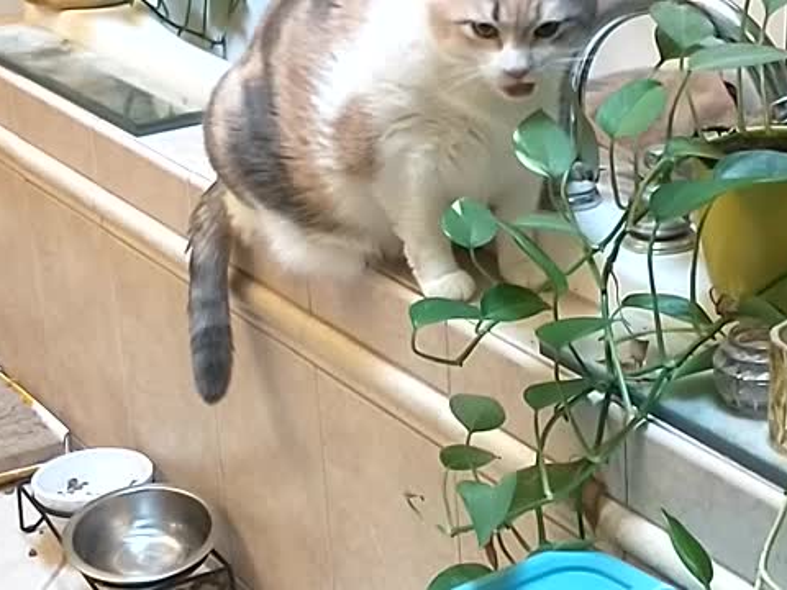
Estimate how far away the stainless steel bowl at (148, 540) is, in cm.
174.9
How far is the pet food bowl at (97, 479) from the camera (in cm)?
186.5
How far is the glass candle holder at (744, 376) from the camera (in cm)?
107.5
